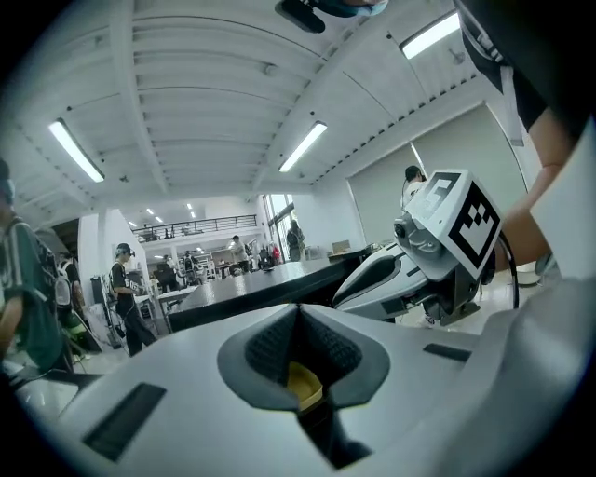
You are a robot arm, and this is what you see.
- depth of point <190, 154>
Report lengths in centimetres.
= 197.5
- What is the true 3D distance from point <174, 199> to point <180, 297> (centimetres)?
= 225.5
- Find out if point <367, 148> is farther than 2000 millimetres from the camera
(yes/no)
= Yes
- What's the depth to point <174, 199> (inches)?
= 104.9
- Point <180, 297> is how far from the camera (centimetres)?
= 225.5
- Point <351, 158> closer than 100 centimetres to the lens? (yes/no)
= No
